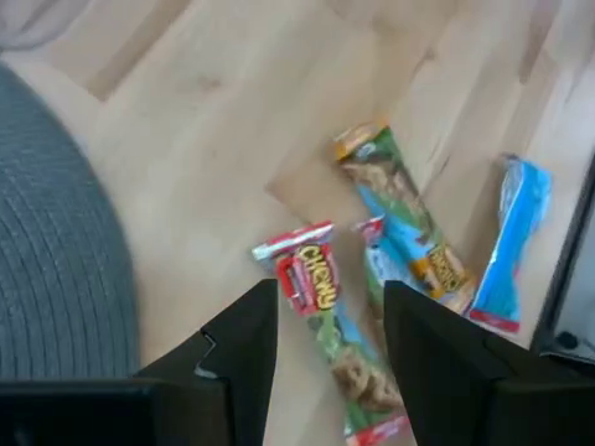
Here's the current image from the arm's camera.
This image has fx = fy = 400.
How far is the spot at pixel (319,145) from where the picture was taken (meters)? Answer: 0.240 m.
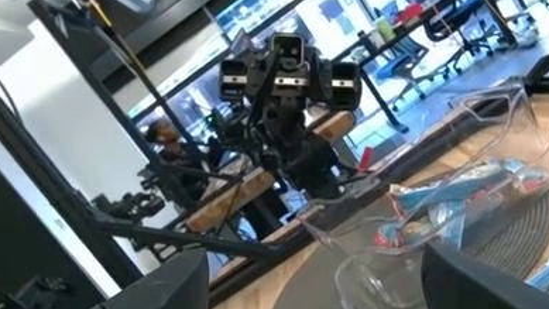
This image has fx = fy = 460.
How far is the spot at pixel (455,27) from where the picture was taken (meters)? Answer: 4.004 m.
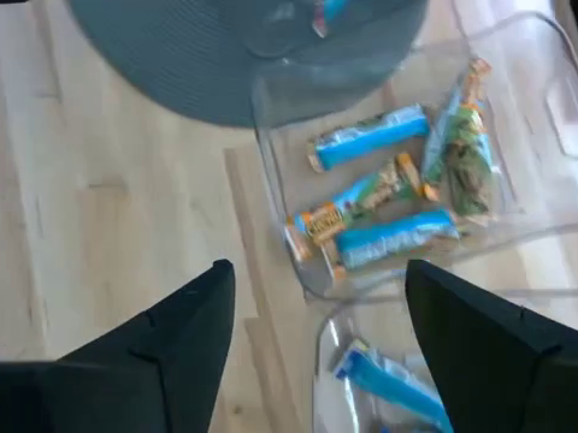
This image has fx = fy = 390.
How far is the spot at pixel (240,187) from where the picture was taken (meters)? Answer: 0.365 m.
